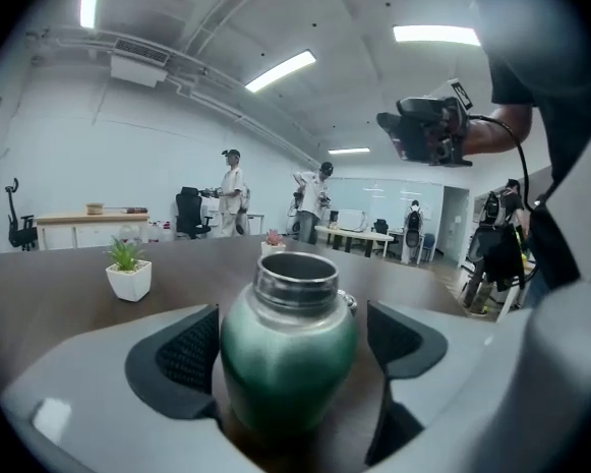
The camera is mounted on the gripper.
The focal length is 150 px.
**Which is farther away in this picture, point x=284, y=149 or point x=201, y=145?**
point x=284, y=149

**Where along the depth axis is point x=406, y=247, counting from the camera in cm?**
about 334 cm

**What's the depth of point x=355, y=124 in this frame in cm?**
about 379 cm

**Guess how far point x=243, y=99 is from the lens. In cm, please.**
about 275 cm

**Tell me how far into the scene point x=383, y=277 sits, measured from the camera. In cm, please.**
about 40 cm

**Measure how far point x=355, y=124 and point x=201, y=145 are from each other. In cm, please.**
about 420 cm

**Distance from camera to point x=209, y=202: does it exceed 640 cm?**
no

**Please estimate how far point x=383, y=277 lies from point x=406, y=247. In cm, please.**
about 388 cm

